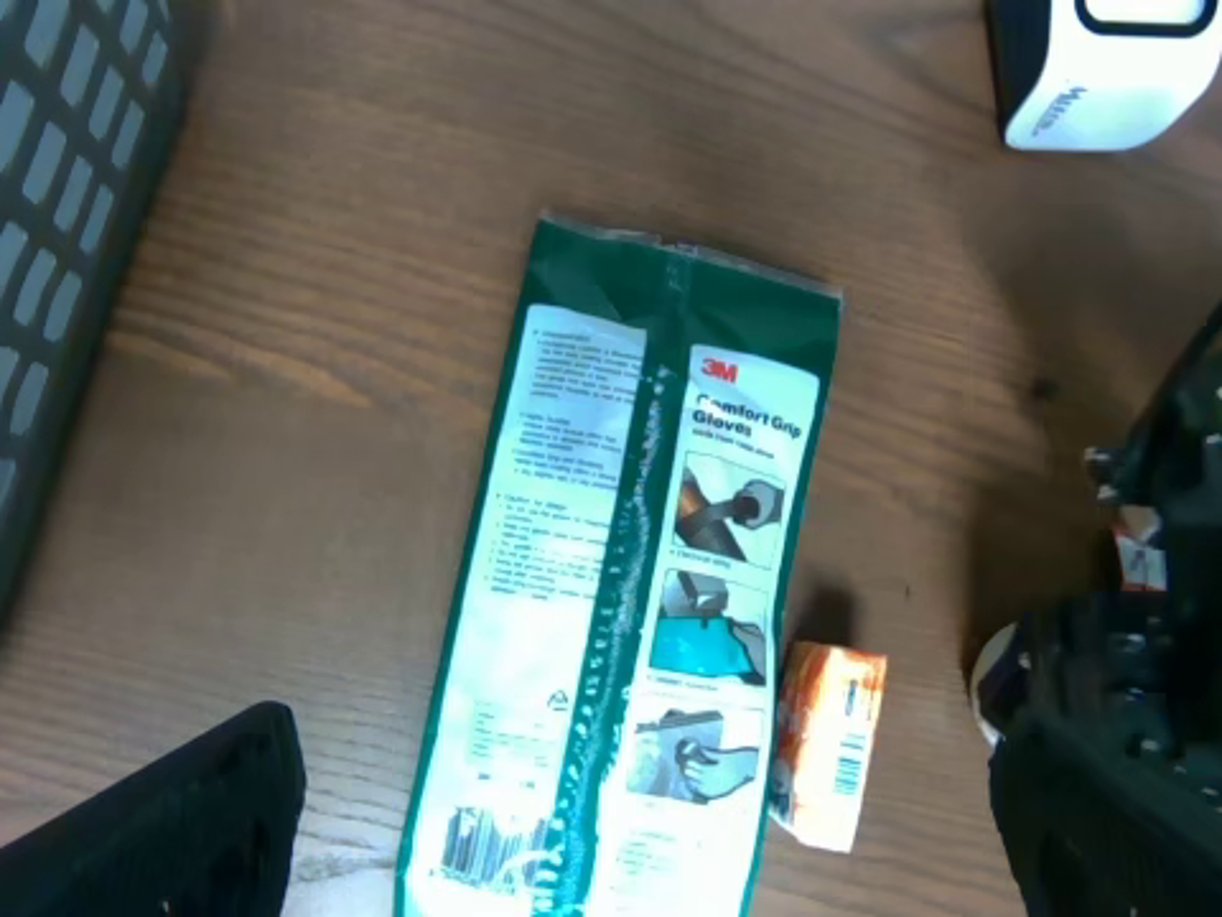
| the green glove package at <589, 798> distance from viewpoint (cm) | 31 |
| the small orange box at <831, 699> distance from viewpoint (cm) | 32 |
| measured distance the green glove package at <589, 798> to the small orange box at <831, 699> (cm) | 10 |
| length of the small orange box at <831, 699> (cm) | 7 |
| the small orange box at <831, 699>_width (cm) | 4 |
